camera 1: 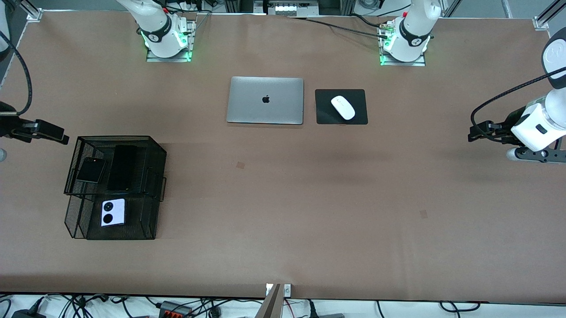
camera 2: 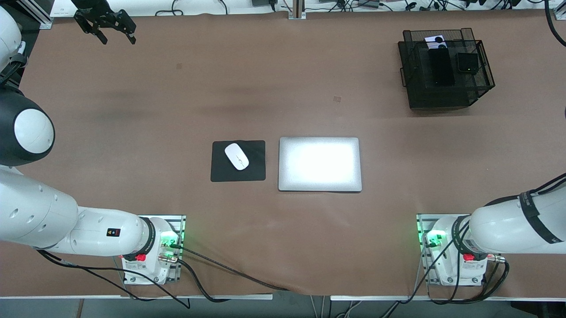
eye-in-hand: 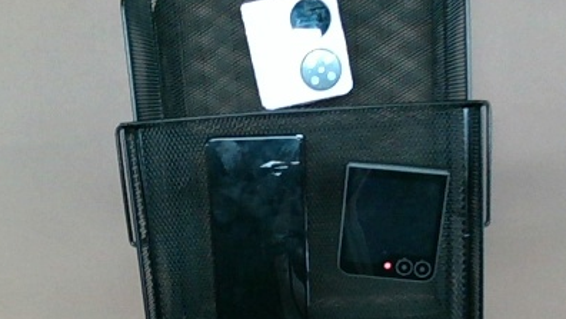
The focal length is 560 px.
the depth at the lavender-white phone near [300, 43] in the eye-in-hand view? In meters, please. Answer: The depth is 0.432 meters.
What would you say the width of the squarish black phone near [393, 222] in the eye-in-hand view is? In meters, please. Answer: Approximately 0.070 meters.
